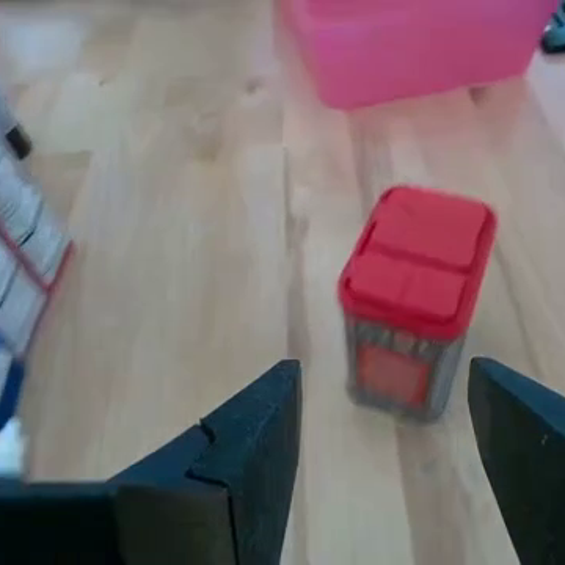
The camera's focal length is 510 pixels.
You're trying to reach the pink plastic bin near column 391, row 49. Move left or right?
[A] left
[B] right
[B] right
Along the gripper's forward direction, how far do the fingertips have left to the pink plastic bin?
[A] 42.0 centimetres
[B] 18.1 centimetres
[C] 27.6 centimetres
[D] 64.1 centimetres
[C] 27.6 centimetres
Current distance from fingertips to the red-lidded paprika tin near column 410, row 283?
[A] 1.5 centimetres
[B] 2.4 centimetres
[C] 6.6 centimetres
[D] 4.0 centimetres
[C] 6.6 centimetres
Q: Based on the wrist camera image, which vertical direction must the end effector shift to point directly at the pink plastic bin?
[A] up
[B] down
[A] up
